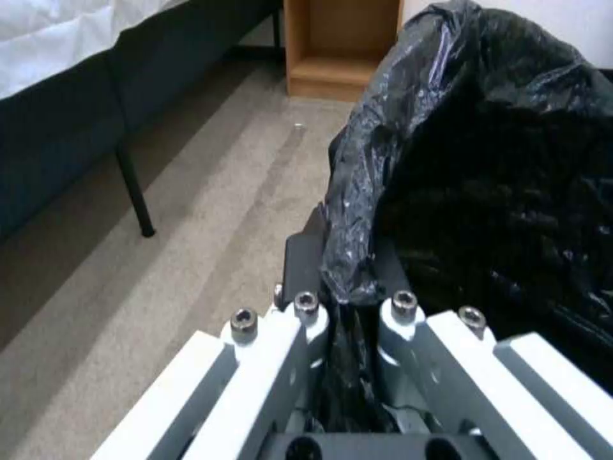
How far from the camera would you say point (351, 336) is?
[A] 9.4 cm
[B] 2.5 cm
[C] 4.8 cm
A

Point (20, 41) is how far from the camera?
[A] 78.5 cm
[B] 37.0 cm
B

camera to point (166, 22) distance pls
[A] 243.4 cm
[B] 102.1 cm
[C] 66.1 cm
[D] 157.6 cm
C

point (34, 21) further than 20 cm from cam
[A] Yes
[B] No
A

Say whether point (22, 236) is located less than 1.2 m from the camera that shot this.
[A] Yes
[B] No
A

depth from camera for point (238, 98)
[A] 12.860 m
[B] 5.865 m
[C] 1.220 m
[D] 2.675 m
C

